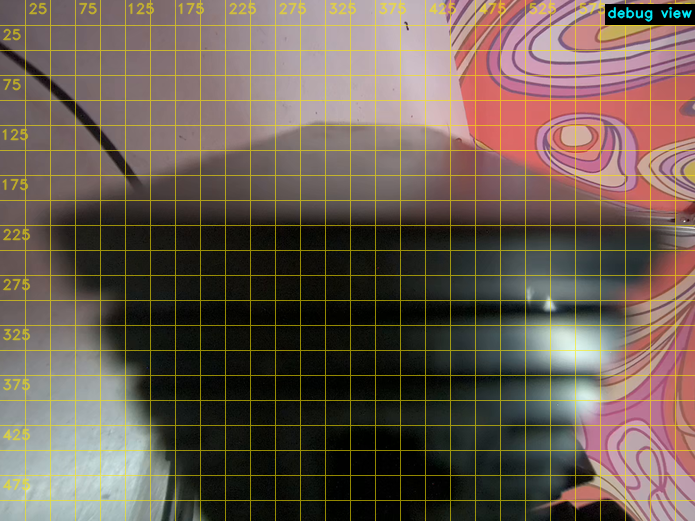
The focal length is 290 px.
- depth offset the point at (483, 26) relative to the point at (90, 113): 289 mm
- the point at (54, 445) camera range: 111 mm
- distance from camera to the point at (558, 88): 442 mm
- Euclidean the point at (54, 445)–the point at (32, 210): 76 mm
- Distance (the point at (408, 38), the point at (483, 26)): 199 mm
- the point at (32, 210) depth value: 97 mm
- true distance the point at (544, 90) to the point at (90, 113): 579 mm
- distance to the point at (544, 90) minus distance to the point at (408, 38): 167 mm
